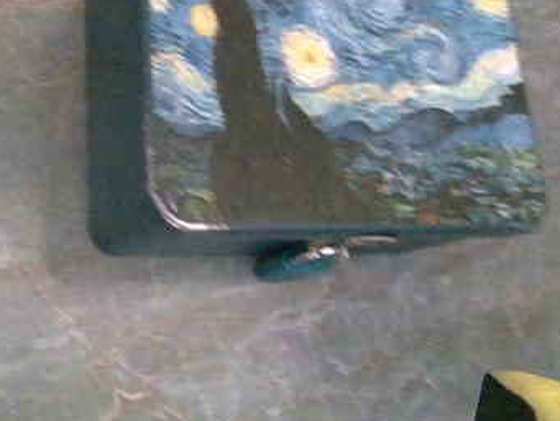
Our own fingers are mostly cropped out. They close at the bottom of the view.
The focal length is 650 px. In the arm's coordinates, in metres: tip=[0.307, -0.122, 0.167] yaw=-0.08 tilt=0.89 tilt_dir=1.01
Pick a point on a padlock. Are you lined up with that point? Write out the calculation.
Padlock: at (296, 255)
Spot straight below the gripper: (14, 388)
Gap right in the image ≈ 0.097 m
Gap up in the image ≈ 0.049 m
Image right, in the arm's axes = (cos(yaw), sin(yaw)) = (cos(-0.08), sin(-0.08)) = (0.997, -0.080)
Image up, in the arm's axes = (-sin(yaw), cos(yaw)) = (0.080, 0.997)
Move = gap right · image right + gap up · image up = 0.097 · (0.997, -0.080) + 0.049 · (0.080, 0.997) = (0.101, 0.041) m
New position = tip + move = (0.307, -0.122) + (0.101, 0.041) = (0.408, -0.081) m
Length of the move = √(0.101² + 0.041²) = 0.109 m
Lined up (within 0.02 m)? 0.109 ≥ 0.02, so no
